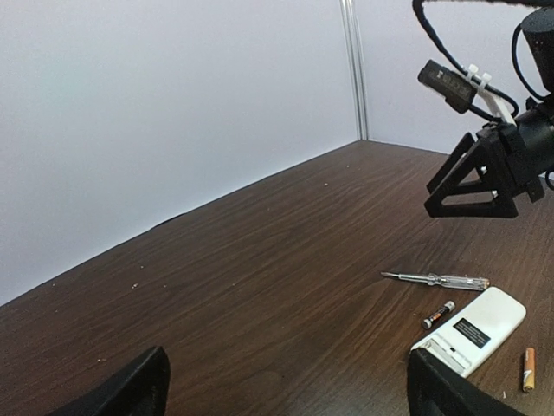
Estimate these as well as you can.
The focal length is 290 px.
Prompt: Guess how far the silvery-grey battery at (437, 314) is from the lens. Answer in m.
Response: 0.256 meters

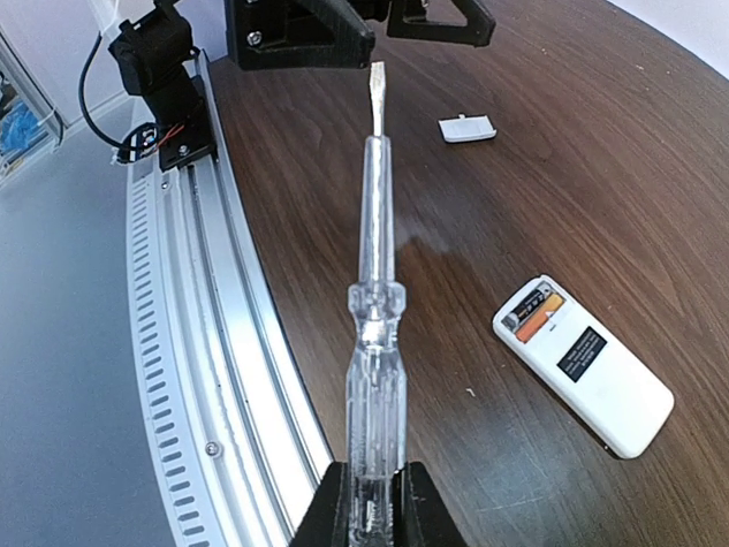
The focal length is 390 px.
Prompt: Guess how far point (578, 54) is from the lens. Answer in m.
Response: 0.405 meters

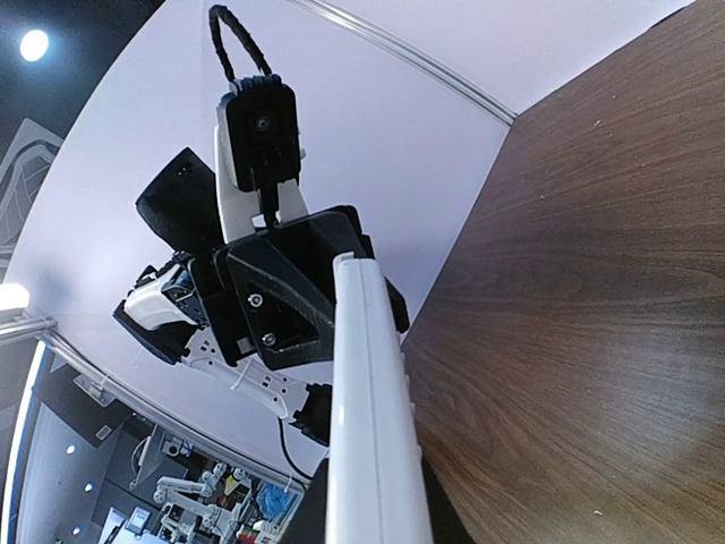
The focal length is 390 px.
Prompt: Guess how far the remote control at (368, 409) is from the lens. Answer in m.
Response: 0.070 meters

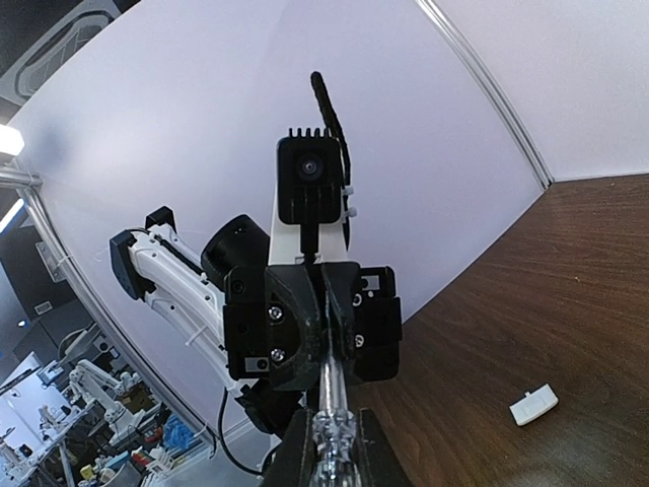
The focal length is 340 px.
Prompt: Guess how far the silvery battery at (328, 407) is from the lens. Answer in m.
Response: 0.089 meters

